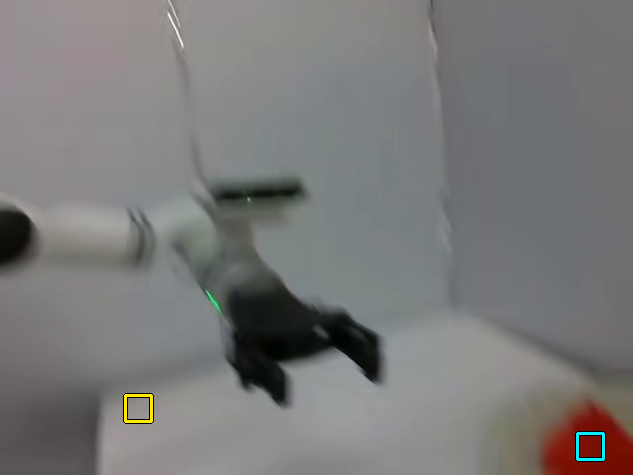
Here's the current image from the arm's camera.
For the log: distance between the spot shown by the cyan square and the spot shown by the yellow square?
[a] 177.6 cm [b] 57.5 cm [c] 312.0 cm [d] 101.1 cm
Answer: b
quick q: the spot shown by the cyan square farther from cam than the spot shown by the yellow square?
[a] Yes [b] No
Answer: b
